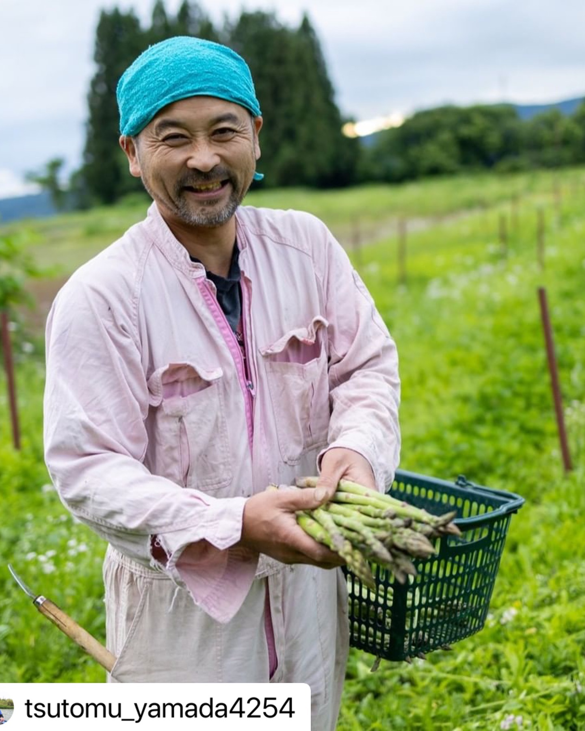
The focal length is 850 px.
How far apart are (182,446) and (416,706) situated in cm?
179

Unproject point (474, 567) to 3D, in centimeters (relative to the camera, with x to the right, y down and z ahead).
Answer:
(56, 62, 261)

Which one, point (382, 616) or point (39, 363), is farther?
point (39, 363)

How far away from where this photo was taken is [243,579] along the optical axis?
197cm

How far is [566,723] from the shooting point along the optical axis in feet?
9.64

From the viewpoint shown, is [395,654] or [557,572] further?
[557,572]

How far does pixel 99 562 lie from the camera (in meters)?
4.31

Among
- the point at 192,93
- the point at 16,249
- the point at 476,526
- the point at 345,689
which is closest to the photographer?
the point at 192,93

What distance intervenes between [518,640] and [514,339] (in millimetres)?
4306

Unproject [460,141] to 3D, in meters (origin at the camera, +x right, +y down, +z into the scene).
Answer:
(12.78, -17.09, 65.00)

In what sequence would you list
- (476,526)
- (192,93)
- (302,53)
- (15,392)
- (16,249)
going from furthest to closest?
(302,53) > (16,249) > (15,392) > (476,526) > (192,93)

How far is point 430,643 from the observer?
2533 millimetres

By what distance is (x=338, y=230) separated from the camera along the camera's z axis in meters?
22.9

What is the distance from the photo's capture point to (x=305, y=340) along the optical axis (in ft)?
7.45

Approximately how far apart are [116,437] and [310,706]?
101 centimetres

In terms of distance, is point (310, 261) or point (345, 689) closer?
point (310, 261)

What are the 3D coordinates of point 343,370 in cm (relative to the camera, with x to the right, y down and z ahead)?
(14, 1, 236)

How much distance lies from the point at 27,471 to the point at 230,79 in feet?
14.1

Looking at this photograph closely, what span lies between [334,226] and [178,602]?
72.6 ft

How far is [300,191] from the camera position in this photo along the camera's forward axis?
4666cm

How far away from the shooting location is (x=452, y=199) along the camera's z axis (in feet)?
97.9

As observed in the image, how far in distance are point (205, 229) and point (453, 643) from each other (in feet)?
5.01

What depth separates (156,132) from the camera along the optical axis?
2074 millimetres
